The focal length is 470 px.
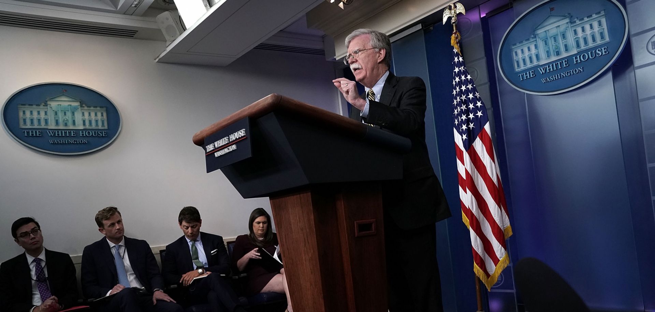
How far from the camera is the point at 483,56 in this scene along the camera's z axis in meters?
4.32

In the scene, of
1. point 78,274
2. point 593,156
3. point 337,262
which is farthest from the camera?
point 78,274

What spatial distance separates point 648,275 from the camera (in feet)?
11.1

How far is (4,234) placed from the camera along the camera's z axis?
432 centimetres

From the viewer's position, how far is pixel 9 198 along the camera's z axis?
4.40m

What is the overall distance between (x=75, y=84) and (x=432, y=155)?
3.76 m

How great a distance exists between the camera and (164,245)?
5.07m

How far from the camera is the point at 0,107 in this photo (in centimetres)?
448

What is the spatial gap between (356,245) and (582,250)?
3.22 m

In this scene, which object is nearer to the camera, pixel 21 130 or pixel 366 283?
pixel 366 283

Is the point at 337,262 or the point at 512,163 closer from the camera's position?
the point at 337,262

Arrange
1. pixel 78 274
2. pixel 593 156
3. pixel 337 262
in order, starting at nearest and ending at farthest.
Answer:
pixel 337 262 < pixel 593 156 < pixel 78 274

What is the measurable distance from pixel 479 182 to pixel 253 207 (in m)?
2.94

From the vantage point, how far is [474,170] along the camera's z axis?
3910 mm

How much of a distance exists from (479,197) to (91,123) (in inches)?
155

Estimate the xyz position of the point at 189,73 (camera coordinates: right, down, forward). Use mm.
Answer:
(-1664, -989, 5621)

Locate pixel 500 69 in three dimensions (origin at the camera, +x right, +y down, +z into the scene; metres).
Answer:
(1.57, -0.78, 4.21)

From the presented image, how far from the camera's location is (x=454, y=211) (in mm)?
4535

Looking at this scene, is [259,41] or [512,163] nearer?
[512,163]

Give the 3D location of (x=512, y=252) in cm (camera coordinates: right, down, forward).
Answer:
(164, 85, 412)

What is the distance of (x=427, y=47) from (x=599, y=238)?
7.57 ft

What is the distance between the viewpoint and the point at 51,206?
15.0ft

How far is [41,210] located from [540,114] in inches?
186
